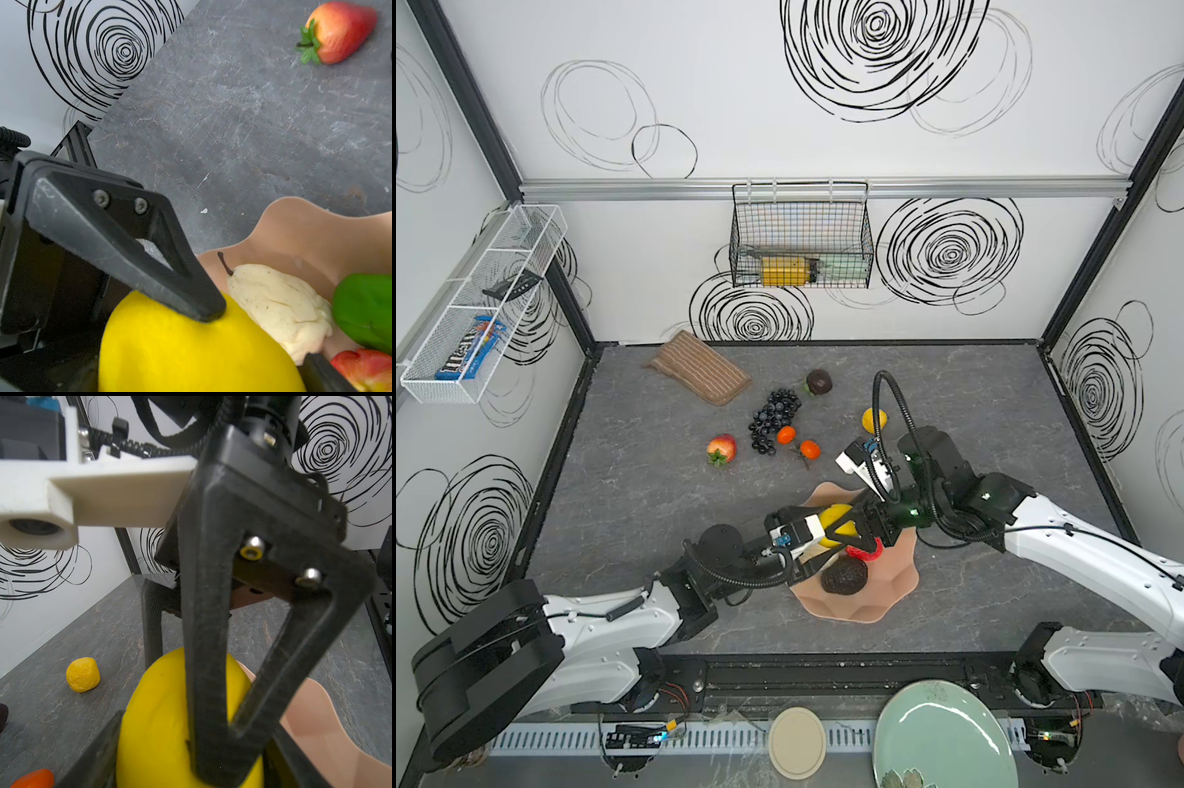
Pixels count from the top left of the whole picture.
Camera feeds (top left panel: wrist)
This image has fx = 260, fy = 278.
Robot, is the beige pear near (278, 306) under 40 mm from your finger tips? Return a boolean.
False
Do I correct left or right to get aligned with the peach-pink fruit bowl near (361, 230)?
right
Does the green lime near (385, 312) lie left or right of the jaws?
right
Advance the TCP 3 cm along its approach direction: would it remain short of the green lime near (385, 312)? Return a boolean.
True
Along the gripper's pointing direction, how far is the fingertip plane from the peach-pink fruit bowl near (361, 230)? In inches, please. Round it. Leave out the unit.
4
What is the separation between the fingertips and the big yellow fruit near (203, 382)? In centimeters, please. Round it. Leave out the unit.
3
